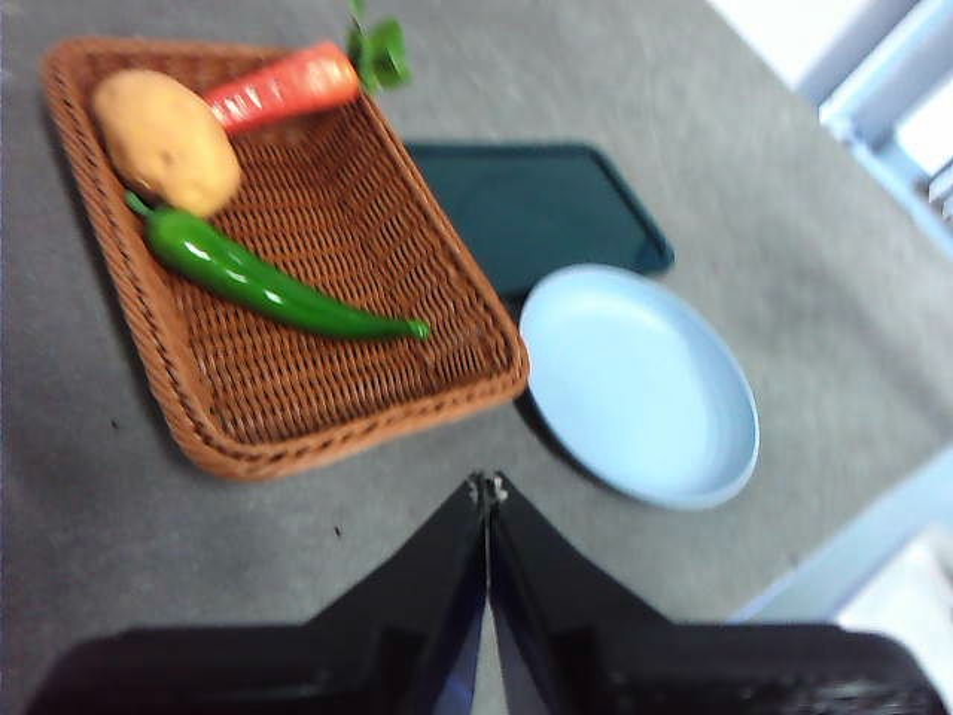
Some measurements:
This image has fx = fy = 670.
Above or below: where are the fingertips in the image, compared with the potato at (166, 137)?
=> below
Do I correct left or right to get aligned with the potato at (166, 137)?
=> left
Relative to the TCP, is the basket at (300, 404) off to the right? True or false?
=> false
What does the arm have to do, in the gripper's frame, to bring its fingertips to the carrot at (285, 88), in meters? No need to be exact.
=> left by 0.13 m, up by 0.08 m, forward by 0.34 m
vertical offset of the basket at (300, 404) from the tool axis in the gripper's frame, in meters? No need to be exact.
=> down by 0.08 m
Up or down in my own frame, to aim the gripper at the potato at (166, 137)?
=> up
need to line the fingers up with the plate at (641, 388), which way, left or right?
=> right
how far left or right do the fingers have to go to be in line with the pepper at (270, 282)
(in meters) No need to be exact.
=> left by 0.12 m
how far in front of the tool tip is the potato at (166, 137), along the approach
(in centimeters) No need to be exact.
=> about 26 cm
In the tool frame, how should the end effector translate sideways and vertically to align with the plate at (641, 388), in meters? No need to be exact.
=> right by 0.11 m, down by 0.12 m
